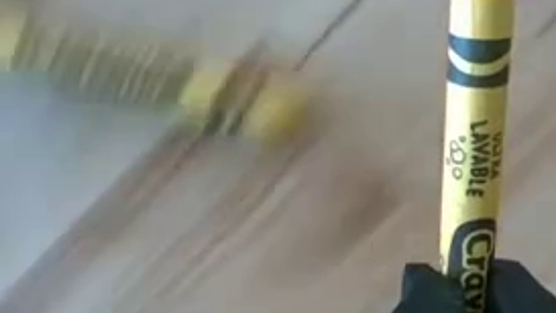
is the yellow crayon seen at (471, 116) more distant from the lens than the surface at (265, 295)
Return a boolean. -> False
Say the depth of the surface at (298, 43). Report lengths in cm. Round it. -> About 13 cm
what depth is the surface at (381, 218) at
Report lengths in cm. Round it. -> About 14 cm
what is distance of the surface at (127, 224) to the camera
Report lengths in cm. Round it. -> About 14 cm
need distance the surface at (15, 303) to the yellow crayon seen at (471, 116)
Report lengths in cm. Round it. -> About 10 cm
